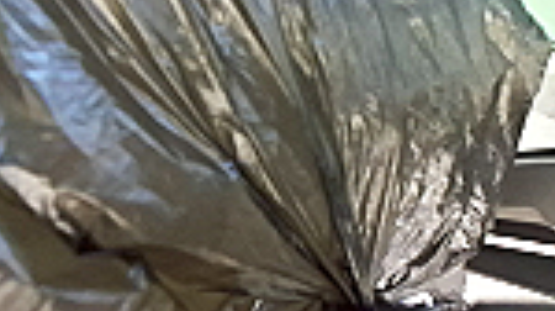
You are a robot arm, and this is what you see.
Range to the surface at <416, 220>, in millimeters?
about 143 millimeters

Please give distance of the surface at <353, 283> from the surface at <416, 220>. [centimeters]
about 4 centimeters

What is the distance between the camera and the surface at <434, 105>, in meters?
about 0.14 meters

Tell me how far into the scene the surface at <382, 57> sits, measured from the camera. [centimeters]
about 14 centimeters

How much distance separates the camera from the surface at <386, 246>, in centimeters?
about 14 centimeters

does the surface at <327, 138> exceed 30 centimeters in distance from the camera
no

